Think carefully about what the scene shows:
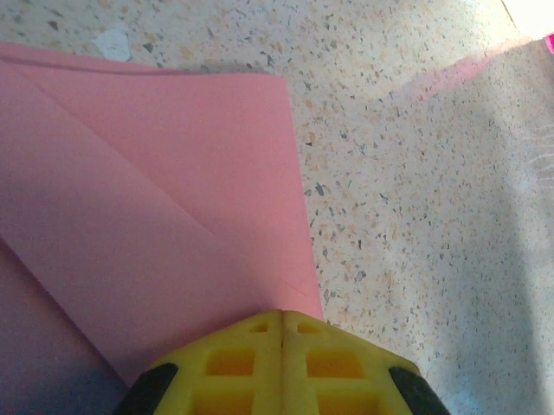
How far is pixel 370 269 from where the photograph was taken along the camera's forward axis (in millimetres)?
134

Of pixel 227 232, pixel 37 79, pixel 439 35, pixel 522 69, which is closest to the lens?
pixel 37 79

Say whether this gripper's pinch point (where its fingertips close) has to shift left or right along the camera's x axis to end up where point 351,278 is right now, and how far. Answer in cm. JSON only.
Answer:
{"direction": "right", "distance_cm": 2.6}

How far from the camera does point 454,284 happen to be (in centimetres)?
18.3

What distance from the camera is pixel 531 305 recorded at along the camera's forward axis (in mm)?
277

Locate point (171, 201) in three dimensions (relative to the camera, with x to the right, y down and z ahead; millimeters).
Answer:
(-26, -1, 83)

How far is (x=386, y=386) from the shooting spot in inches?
2.28

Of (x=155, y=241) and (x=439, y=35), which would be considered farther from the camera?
(x=439, y=35)

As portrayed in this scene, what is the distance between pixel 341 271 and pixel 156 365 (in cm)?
7.4

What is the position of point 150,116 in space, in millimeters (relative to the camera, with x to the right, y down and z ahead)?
(-30, -22, 80)

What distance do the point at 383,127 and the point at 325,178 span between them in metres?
0.048

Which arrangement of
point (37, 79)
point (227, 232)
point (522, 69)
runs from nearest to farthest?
1. point (37, 79)
2. point (227, 232)
3. point (522, 69)

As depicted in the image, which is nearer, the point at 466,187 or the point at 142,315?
the point at 142,315

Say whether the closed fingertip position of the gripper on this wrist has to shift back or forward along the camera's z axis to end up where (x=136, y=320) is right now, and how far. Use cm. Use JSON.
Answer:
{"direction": "back", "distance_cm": 1.8}

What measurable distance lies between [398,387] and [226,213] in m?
0.057

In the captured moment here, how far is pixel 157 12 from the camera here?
0.273 ft

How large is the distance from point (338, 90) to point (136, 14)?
0.246 ft

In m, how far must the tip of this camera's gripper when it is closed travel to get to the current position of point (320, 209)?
0.043

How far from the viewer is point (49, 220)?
0.066m

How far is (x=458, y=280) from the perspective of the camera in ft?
0.612

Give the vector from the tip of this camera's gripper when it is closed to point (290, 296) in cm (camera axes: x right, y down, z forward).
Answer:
(0.3, -0.7, 1.1)

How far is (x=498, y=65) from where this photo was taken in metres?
0.266

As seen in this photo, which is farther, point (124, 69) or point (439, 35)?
point (439, 35)

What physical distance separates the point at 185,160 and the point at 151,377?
0.162 feet

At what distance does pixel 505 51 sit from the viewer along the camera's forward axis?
28.4 cm

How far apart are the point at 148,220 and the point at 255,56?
0.060 metres

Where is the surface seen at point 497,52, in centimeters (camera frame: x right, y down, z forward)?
(17.7, -12.4, 26.7)
